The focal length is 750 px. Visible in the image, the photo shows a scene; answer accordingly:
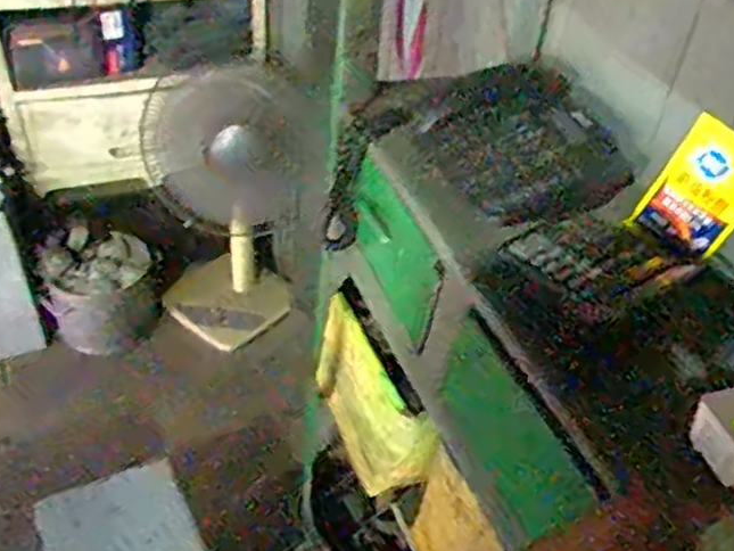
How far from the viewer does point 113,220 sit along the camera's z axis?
6.692ft

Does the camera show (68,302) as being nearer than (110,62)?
No

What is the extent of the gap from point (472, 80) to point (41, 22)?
1319 millimetres

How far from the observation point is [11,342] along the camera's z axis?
2093mm

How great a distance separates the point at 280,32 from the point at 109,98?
1.516ft

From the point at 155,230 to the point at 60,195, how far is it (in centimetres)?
24.8

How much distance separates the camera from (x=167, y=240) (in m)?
2.06

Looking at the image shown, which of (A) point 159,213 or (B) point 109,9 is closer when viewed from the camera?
(B) point 109,9

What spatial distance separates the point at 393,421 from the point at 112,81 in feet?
4.32

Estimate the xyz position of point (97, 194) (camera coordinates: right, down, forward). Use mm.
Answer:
(-706, -213, 2005)

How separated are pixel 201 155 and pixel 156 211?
21.4 centimetres

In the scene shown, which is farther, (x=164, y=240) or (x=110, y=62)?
(x=164, y=240)

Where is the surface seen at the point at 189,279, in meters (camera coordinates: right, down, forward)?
(-0.484, 0.011, 2.076)

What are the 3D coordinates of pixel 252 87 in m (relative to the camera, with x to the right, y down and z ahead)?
(-0.269, -0.442, 1.779)

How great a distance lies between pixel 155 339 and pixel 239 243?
1.228 feet

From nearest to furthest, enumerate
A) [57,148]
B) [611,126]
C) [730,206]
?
[730,206]
[611,126]
[57,148]

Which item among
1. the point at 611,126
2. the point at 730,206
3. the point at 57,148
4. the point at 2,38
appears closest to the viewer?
the point at 730,206

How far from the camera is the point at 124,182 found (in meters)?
2.04

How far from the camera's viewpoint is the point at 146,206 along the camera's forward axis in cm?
204.0

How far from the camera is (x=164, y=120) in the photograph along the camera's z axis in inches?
72.96

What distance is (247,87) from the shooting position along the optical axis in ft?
5.84

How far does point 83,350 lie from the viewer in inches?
81.99

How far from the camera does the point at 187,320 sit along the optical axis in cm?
202.3
